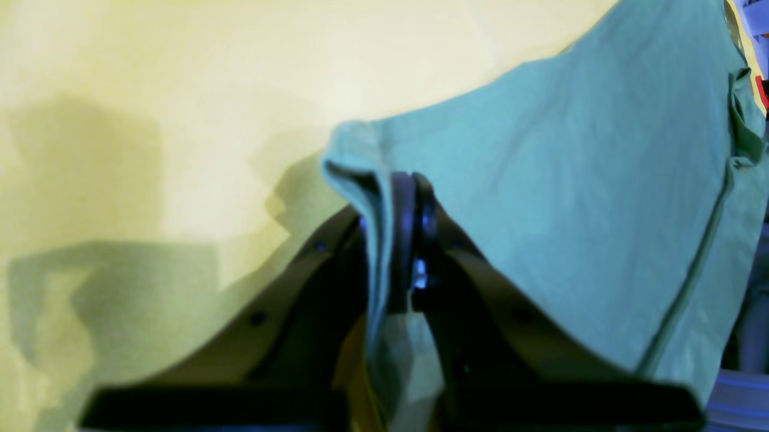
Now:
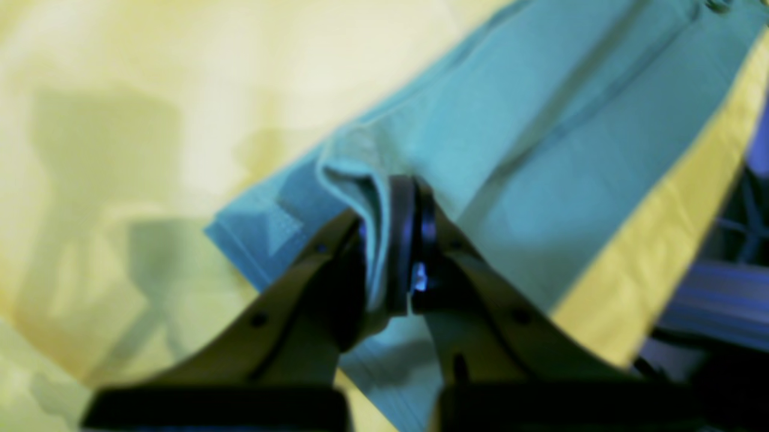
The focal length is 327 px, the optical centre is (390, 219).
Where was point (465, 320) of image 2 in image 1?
on the gripper
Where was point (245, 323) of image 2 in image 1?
on the gripper
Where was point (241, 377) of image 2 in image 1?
on the gripper
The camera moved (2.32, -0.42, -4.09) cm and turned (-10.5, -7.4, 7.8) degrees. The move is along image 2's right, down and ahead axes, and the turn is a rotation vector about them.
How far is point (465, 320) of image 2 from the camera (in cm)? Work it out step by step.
In image 1: it moves with the camera, so can't triangulate
Estimated depth ≈ 7.7 cm
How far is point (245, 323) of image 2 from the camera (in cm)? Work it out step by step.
In image 1: it moves with the camera, so can't triangulate
Estimated depth ≈ 6.5 cm
